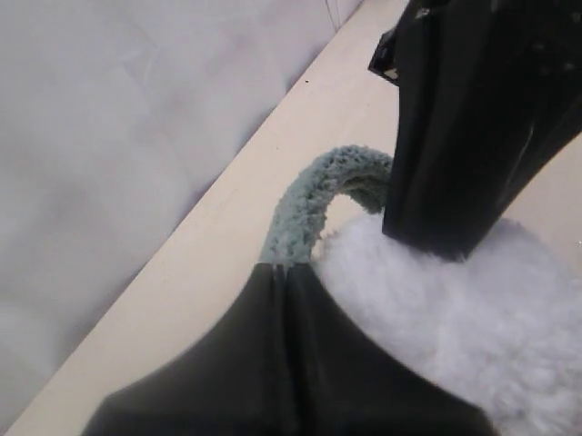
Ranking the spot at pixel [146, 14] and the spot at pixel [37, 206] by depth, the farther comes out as the spot at pixel [146, 14].
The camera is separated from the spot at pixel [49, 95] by 16.7 inches.
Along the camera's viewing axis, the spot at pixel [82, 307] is 17.9 inches out.
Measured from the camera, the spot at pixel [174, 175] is 21.6 inches away.
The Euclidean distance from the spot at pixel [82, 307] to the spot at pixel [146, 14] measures 12.9 inches.
